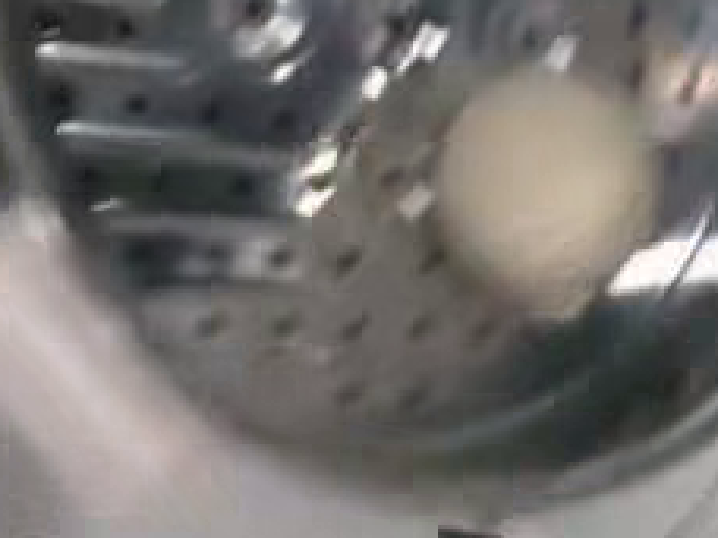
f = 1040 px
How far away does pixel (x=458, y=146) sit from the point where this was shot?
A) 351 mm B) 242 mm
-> A
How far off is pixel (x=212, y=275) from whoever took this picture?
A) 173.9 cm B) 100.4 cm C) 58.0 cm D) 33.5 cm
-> D
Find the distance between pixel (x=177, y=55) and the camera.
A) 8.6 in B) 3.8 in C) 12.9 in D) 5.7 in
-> C
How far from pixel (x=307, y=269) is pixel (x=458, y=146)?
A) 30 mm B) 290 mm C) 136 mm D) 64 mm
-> D
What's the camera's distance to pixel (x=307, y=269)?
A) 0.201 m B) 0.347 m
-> B
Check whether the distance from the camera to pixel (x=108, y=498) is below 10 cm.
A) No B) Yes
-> A
